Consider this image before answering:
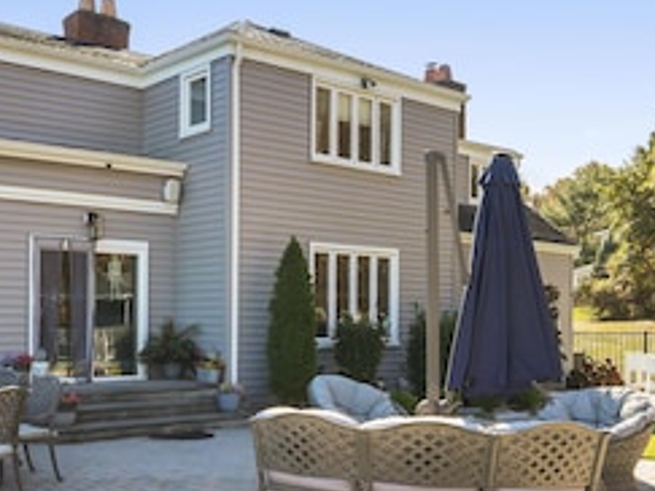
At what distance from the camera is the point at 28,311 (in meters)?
10.8

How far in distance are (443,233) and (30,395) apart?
10264 mm

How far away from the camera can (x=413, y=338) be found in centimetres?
1447

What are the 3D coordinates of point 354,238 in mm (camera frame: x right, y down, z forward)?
(359, -100, 14637)

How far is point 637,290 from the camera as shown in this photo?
110 ft

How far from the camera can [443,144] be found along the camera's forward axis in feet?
54.8

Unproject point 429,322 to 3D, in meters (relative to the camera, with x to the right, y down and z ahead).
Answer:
(0.69, 0.58, 6.10)

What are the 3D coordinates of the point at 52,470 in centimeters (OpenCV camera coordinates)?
(-285, 236, 759)

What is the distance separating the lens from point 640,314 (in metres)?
34.2

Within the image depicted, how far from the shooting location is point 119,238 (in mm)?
12157

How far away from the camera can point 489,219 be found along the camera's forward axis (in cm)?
605

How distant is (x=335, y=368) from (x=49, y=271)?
5193 mm

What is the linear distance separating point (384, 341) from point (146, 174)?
5092 mm

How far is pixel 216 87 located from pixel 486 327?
8.07 meters

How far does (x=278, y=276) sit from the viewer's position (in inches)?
493

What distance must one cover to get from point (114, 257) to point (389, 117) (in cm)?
618

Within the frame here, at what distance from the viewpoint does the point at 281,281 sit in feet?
41.0
